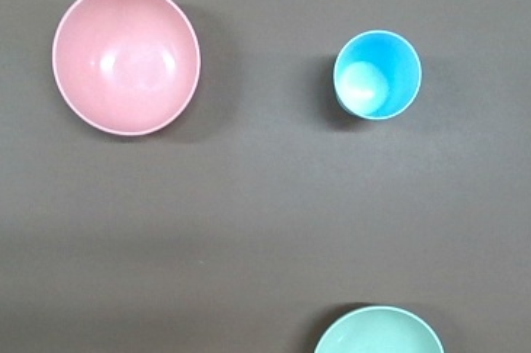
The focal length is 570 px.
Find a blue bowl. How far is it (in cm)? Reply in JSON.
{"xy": [377, 67], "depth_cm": 55.6}
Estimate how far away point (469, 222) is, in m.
0.59
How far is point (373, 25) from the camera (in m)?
0.56
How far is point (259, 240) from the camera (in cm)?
59.1
